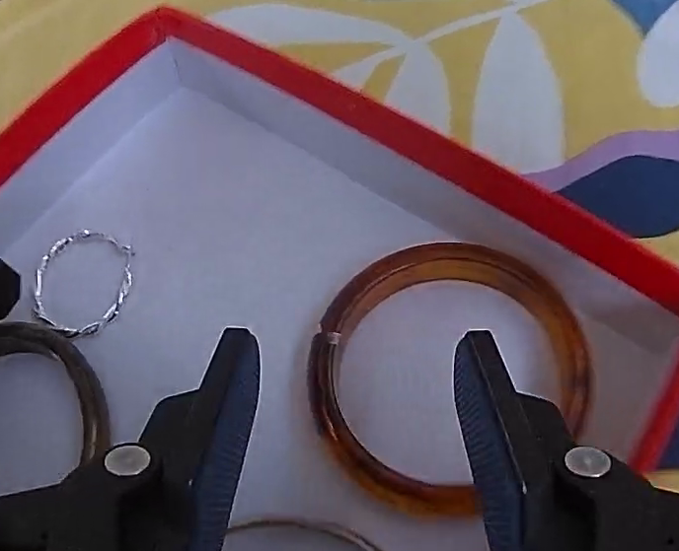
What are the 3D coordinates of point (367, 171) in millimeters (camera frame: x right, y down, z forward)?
(9, -32, 187)

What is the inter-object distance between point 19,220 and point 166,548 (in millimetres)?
166

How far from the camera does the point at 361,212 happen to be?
7.49 inches

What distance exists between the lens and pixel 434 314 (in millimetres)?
173

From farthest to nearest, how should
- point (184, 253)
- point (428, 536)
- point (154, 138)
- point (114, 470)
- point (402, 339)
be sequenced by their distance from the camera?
point (154, 138), point (184, 253), point (402, 339), point (428, 536), point (114, 470)

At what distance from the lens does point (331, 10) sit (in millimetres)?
236

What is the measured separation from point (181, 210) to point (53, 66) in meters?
0.113

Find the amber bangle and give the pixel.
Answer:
(447, 378)

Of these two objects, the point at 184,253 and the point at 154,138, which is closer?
the point at 184,253

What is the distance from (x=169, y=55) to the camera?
212 mm

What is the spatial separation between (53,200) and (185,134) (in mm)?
56

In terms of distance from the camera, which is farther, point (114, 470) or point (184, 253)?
point (184, 253)

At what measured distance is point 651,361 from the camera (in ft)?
0.495

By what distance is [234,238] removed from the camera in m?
0.193

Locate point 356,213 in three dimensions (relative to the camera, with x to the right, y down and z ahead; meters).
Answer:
(0.005, -0.019, 0.191)

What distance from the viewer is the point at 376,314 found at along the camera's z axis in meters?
0.175

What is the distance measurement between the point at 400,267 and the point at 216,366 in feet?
0.254

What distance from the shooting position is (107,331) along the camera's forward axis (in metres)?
0.182
